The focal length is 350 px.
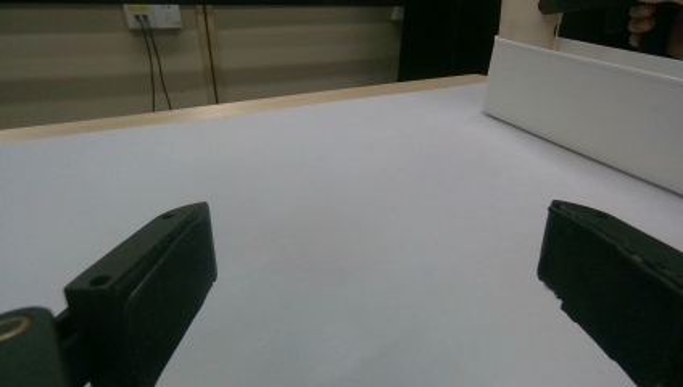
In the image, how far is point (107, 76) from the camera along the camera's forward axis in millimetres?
1208

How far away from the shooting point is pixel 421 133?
1.311 feet

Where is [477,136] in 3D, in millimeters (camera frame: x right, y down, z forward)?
(157, -67, 404)

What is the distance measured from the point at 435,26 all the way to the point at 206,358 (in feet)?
4.76

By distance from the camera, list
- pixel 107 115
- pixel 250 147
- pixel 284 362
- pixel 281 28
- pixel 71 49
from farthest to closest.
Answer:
1. pixel 281 28
2. pixel 107 115
3. pixel 71 49
4. pixel 250 147
5. pixel 284 362

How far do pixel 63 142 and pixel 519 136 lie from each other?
47.8 cm

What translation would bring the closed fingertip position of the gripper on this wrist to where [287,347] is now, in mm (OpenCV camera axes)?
(-37, 70, 61)

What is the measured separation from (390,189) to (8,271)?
25.9 centimetres

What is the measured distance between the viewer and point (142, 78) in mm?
1267

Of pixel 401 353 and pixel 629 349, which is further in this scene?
pixel 401 353

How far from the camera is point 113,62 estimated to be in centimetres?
119.8

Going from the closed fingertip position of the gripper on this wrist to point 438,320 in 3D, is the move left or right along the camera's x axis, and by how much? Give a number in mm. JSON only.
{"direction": "right", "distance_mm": 44}

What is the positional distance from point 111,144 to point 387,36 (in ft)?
5.49

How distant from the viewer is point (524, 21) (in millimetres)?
435

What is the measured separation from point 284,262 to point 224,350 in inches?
2.55

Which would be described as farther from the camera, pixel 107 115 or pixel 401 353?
pixel 107 115

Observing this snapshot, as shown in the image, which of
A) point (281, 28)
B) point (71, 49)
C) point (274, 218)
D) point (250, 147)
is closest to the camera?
point (274, 218)

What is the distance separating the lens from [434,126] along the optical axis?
0.42 meters

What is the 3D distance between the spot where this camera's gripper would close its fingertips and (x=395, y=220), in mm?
155

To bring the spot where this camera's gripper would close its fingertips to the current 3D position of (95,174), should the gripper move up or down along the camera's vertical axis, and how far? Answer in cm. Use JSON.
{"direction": "up", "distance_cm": 2.3}

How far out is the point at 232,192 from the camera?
0.920 feet

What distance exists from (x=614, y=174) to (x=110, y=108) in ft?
4.83

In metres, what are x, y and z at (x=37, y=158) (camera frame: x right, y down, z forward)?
(-0.261, -0.030, 0.298)

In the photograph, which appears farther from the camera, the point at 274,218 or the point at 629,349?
the point at 274,218

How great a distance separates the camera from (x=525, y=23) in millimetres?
435

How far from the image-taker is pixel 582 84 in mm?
350

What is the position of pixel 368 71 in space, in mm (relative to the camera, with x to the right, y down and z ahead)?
(136, -633, 1810)
